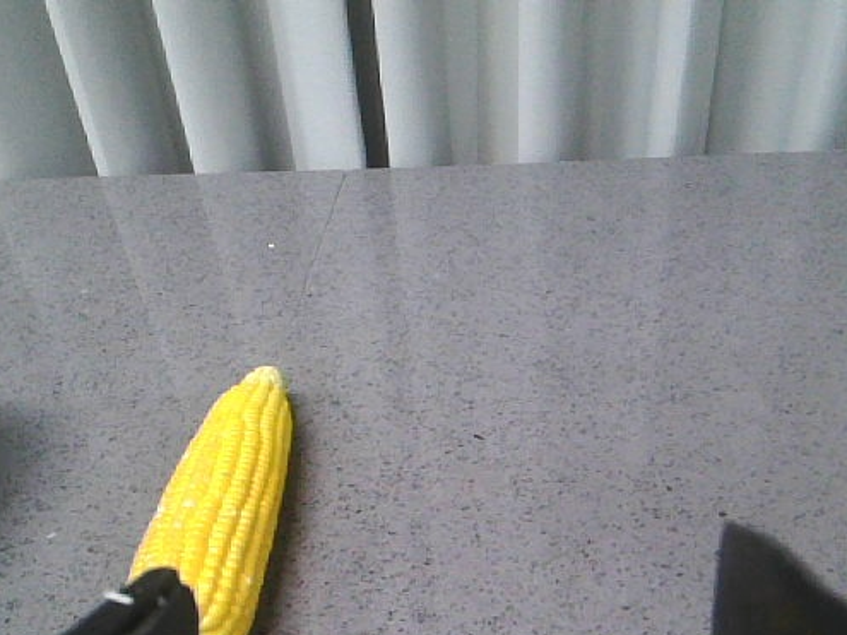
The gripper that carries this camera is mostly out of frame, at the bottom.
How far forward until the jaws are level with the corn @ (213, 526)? 19.8 cm
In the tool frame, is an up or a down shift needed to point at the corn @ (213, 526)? down
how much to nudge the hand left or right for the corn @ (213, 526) 9.7 cm left
